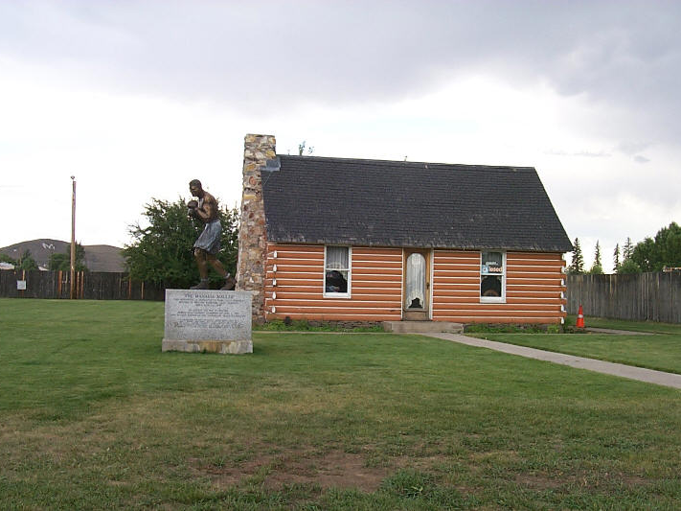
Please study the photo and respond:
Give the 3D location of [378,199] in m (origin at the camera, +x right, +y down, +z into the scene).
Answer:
(1.24, -1.79, 24.97)

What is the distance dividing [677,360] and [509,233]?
10.3 meters

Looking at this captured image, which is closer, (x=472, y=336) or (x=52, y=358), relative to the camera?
(x=52, y=358)

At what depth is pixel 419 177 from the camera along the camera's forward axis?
86.0 feet

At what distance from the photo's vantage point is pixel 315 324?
77.1 ft

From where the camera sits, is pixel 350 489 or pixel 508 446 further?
pixel 508 446

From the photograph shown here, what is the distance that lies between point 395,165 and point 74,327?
11.7 m

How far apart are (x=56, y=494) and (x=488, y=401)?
5360 mm

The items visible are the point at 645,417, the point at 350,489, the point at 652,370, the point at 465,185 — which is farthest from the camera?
the point at 465,185

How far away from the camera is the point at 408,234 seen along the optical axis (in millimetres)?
23874

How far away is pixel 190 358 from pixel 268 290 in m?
9.61

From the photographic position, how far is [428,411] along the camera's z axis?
335 inches

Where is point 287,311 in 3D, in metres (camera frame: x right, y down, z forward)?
(-1.59, 1.68, 23.39)

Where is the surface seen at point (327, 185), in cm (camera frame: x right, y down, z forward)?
(-43, -227, 2510)

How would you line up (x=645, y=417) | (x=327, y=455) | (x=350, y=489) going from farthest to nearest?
(x=645, y=417), (x=327, y=455), (x=350, y=489)

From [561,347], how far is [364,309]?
7595 mm

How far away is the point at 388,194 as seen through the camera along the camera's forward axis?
83.0ft

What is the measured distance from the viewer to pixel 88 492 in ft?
17.6

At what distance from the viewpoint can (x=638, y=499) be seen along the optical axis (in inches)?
209

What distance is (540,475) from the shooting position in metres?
5.97

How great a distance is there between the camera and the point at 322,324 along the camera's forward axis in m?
23.5

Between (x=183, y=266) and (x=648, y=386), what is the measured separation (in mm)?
42625
